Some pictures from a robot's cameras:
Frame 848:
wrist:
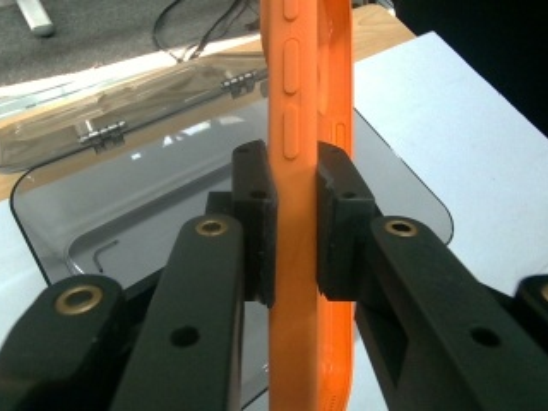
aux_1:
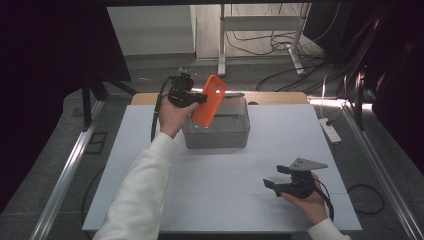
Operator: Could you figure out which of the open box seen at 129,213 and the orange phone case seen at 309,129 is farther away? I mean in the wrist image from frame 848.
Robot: The open box
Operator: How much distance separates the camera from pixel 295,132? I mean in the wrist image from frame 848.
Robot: Approx. 9.6 cm
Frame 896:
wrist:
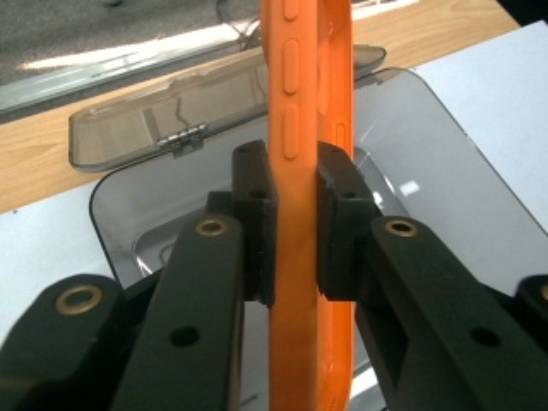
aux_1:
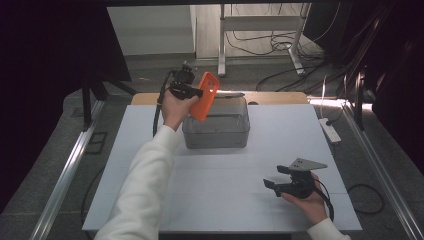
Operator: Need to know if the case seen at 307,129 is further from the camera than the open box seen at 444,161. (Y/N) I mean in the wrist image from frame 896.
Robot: N
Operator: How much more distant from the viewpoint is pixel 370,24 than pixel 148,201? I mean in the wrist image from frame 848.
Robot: Approx. 21.3 cm
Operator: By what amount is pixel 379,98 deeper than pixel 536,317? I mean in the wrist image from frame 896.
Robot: Approx. 24.2 cm
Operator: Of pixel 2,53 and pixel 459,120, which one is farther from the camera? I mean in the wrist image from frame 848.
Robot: Pixel 2,53
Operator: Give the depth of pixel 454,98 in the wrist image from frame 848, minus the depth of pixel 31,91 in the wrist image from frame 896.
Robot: -53.6 cm
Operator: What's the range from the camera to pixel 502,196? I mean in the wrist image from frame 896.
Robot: Approx. 23.5 cm
